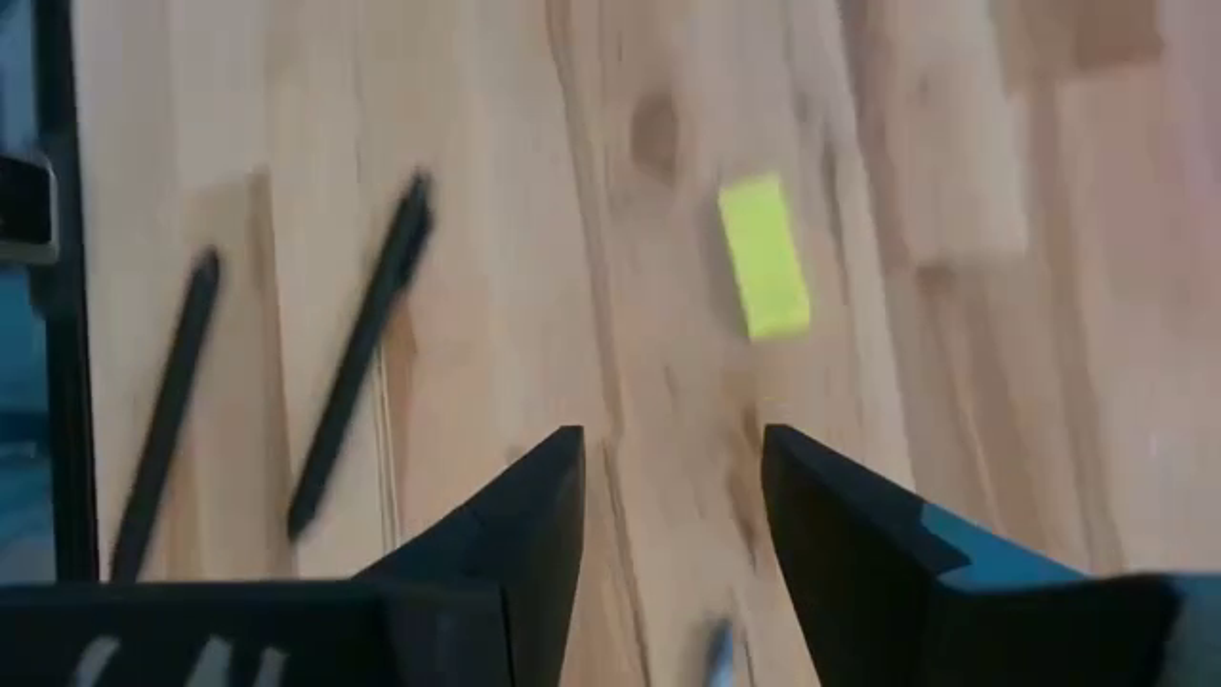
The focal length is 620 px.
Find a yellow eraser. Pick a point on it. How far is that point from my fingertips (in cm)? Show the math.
Where the fingertips would meet: pixel (681, 451), depth ~ 10.9 cm
Yellow eraser: pixel (752, 203), depth ~ 19.9 cm
Forward = object depth - fingertip depth = 19.9 - 10.9 = 9.0 cm
Right of the fingertips ~ 3.2 cm
Down from the fingertips ~ -6.5 cm
Distance = sqrt(forward**2 + right**2 + down**2) = sqrt(9.0**2 + 3.2**2 + (-6.5)**2) = 11.6 cm
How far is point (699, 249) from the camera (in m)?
0.202
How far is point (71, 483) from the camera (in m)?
0.249
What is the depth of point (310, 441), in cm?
22.8
